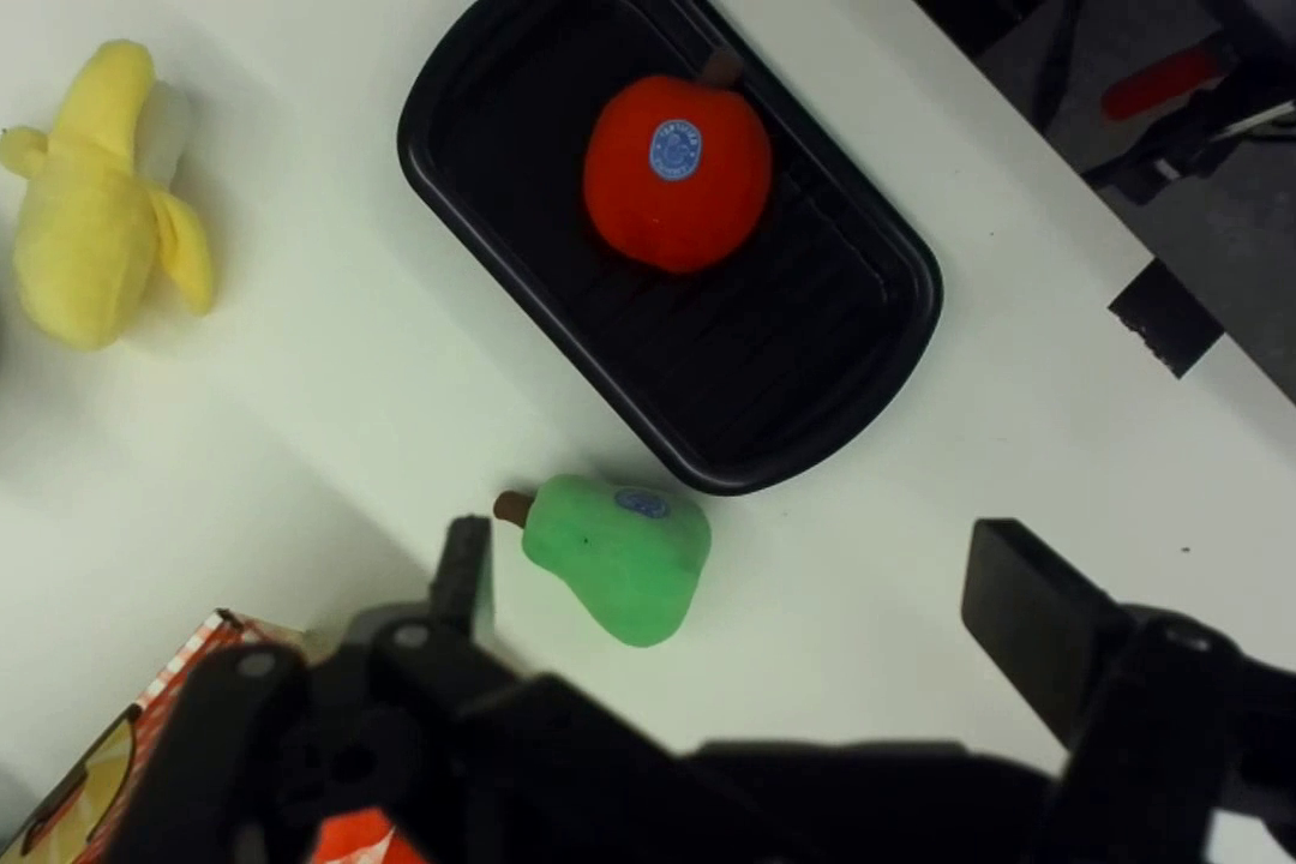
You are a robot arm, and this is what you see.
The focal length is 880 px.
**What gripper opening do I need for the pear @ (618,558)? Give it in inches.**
3 inches

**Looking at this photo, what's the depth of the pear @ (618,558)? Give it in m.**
0.36 meters

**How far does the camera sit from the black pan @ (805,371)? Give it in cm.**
42 centimeters

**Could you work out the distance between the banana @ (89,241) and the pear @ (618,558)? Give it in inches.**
10 inches

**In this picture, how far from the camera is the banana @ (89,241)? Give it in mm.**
361 millimeters

